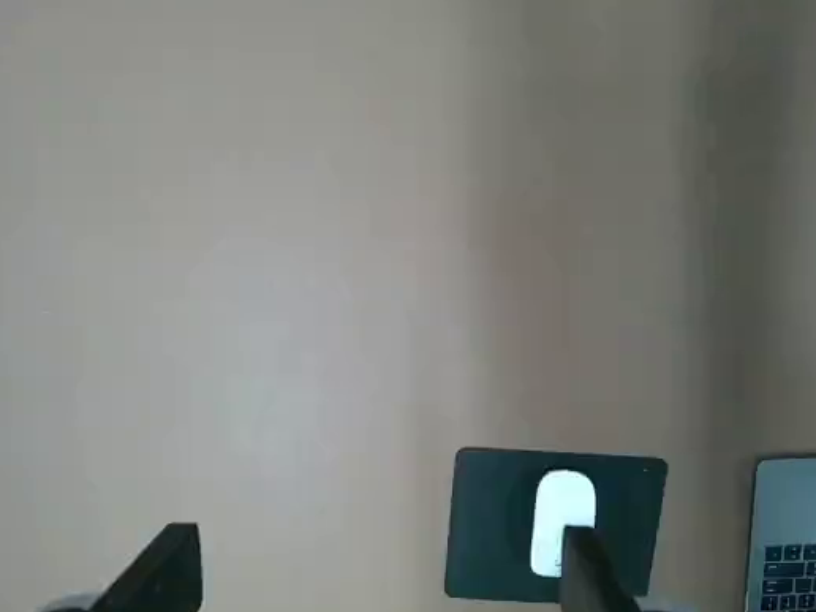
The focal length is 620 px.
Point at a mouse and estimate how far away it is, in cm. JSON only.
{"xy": [565, 495], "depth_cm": 59.1}
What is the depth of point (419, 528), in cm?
60.5
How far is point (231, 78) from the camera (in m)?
0.520
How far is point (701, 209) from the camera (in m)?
0.547
